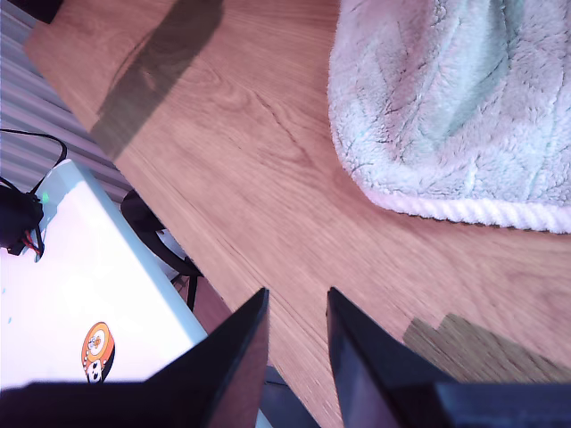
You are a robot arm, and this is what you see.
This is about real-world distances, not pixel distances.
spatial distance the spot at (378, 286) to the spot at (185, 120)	9.0 inches
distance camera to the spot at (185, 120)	13.2 inches
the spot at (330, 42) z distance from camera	10.1 inches
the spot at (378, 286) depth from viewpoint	7.1 inches
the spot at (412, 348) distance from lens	6.4 inches
